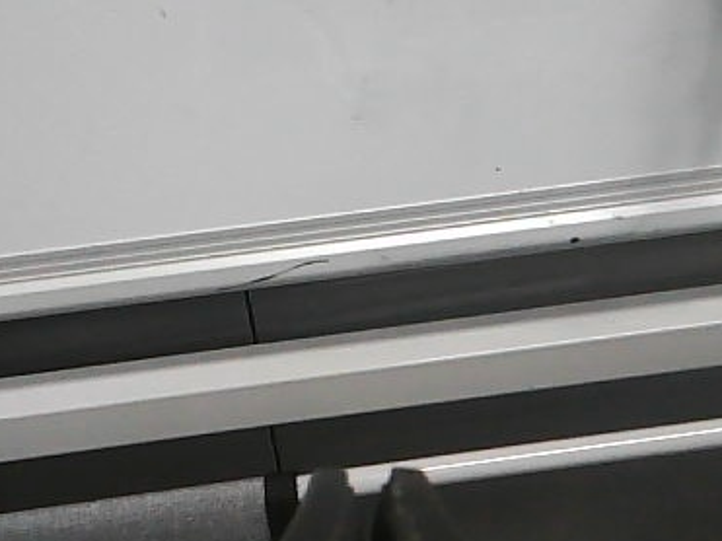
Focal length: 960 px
From the lens, pixel (x=578, y=294) is about 30.9 centimeters away.
The estimated depth of pixel (x=347, y=483) from the camera is 10.7 centimeters.
Measured from the camera, the closer of pixel (x=34, y=106) and pixel (x=288, y=415) is pixel (x=34, y=106).
